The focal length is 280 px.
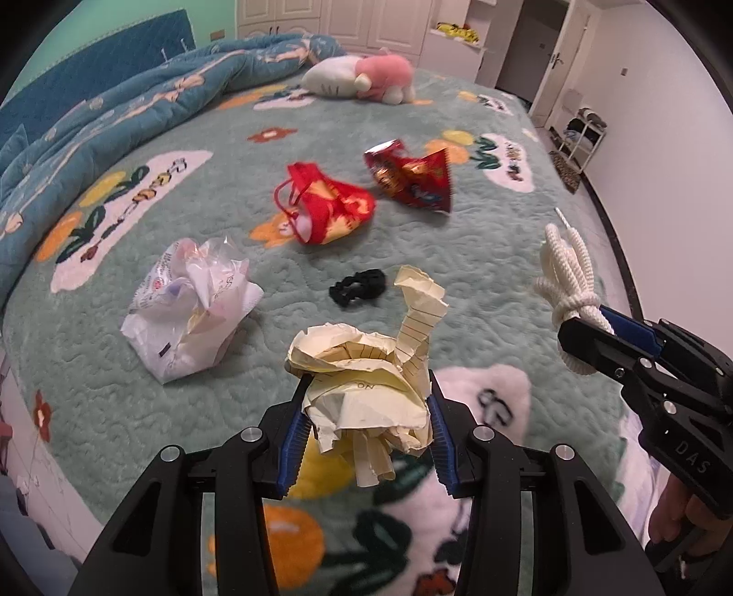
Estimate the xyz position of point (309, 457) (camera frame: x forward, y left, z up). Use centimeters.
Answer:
(17.5, 3.8, -9.8)

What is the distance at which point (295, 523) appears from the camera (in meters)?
0.151

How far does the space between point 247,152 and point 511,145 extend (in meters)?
0.528

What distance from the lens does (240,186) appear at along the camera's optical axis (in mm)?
323

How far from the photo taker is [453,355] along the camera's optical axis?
0.225 m

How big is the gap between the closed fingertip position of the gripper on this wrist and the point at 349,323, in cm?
10.9

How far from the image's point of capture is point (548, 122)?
2353 mm

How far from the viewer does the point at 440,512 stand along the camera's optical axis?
15.9 cm

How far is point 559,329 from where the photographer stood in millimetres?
125

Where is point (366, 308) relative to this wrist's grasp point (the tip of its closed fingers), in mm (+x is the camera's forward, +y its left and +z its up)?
(113, -1, 41)

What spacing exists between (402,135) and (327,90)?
28.7 cm

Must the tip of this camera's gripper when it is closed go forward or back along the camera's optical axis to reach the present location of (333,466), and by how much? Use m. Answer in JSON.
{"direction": "forward", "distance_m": 0.043}

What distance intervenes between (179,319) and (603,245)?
203.9 centimetres

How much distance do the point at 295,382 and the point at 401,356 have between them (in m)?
0.128

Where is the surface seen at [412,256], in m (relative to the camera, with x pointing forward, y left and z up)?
(0.276, -0.047, 0.059)

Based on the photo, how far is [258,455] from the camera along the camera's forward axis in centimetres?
7.0

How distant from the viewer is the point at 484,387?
20.8 centimetres

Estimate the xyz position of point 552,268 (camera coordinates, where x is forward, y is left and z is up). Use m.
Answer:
(0.125, -0.099, 0.025)

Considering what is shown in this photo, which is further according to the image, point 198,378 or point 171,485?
point 198,378

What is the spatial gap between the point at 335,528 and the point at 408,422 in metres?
0.133

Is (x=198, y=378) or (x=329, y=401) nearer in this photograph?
(x=329, y=401)

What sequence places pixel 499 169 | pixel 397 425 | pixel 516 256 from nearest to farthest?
pixel 397 425 → pixel 516 256 → pixel 499 169

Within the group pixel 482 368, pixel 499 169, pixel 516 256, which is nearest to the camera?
pixel 482 368

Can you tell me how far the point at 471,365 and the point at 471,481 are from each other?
6.72 inches

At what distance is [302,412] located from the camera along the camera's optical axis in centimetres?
9.1

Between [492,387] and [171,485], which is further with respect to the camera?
[492,387]

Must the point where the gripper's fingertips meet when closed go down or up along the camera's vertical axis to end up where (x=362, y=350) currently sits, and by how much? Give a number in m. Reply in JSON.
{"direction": "up", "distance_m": 0.023}
